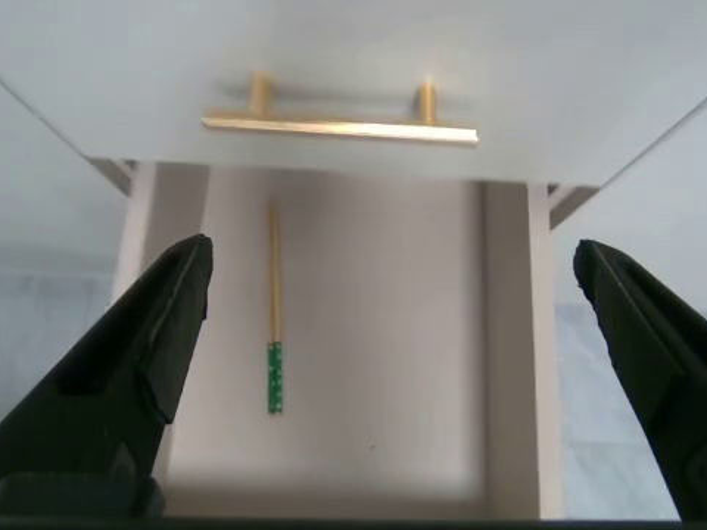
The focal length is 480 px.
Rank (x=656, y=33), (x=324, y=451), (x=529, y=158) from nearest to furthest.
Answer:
1. (x=656, y=33)
2. (x=529, y=158)
3. (x=324, y=451)

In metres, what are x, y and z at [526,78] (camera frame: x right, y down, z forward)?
(0.091, -0.098, 0.250)

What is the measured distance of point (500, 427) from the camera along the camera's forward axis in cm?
45.0

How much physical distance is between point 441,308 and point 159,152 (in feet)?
1.015

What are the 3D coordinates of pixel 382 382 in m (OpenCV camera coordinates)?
(0.030, 0.121, 0.497)

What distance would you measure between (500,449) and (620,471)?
19.89 inches

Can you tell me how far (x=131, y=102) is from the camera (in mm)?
286

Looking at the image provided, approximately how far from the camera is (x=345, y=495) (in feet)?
1.570

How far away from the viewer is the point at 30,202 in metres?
0.452

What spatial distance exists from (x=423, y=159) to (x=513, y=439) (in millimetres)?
252

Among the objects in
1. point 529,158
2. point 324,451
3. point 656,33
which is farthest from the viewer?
point 324,451

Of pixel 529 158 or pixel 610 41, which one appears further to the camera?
pixel 529 158

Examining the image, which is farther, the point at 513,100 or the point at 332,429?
the point at 332,429

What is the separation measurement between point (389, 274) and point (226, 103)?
0.281 metres

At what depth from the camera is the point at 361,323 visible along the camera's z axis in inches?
20.02

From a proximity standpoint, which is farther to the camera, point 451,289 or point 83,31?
point 451,289

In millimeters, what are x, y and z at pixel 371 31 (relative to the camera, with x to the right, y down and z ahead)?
(9, -108, 221)

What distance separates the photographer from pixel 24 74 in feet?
0.864

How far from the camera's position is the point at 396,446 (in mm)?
485

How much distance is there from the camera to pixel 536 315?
381 millimetres

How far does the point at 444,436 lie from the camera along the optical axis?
48.5 cm

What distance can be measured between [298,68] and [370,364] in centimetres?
32.7

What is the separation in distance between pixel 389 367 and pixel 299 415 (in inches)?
4.11
